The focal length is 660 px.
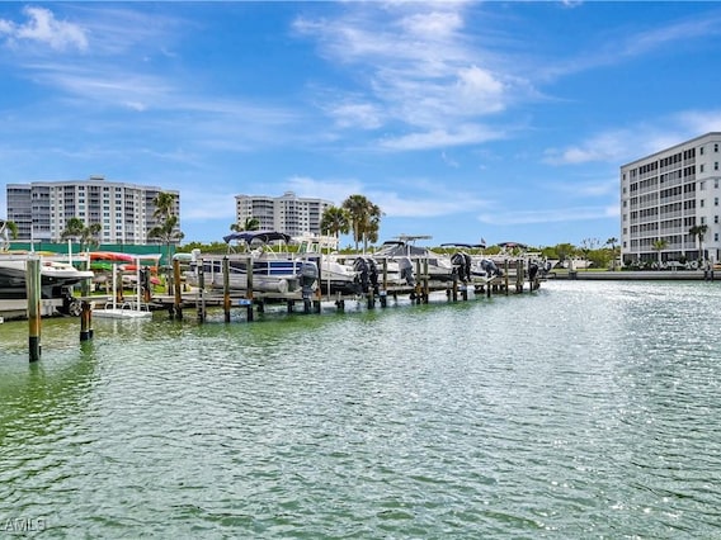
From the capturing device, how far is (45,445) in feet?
40.7

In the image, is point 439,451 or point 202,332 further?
point 202,332

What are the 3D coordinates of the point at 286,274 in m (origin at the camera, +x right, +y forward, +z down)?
(-4.21, 37.21, 0.26)

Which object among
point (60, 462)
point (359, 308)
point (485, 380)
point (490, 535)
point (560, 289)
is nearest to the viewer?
point (490, 535)

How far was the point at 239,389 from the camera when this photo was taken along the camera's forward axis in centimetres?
1732

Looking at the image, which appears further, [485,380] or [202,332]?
[202,332]

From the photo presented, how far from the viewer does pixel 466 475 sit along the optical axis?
1064 centimetres

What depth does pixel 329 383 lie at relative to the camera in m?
18.1

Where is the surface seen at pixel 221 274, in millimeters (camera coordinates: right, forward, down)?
(-8116, 38329, 264)

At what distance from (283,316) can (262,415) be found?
75.8 feet

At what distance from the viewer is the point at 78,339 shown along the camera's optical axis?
88.9 feet

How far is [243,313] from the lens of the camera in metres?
39.5

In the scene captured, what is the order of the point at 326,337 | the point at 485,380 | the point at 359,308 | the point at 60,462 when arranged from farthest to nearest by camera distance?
the point at 359,308
the point at 326,337
the point at 485,380
the point at 60,462

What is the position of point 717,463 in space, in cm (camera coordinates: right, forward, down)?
(605, 1107, 328)

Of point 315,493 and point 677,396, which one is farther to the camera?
point 677,396

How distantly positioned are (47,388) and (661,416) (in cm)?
1516

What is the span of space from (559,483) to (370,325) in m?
23.5

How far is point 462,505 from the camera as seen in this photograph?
950cm

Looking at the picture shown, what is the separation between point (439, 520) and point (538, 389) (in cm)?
856

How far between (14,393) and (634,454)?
14594 mm

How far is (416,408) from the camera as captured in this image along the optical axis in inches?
596

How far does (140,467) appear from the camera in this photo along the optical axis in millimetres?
11201

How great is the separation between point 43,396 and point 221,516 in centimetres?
941
